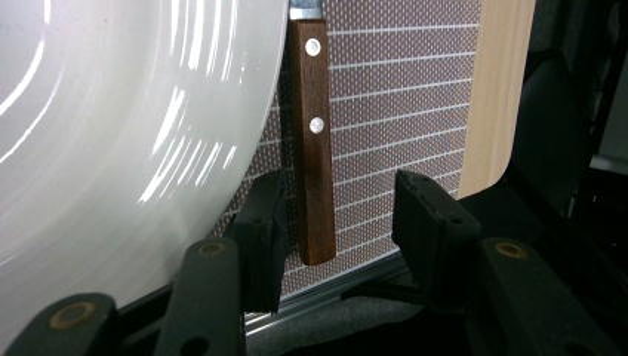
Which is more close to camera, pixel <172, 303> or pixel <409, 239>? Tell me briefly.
Going with pixel <172, 303>.

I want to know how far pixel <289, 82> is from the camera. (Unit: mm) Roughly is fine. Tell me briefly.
Somewhere near 122 mm.

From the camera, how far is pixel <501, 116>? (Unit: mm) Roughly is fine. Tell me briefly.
About 230 mm from the camera.

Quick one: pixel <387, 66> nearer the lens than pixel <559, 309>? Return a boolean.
False

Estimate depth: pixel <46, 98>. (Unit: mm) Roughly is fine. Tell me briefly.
Approximately 80 mm.

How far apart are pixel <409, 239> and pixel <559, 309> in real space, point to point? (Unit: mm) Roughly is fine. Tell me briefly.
About 37 mm.

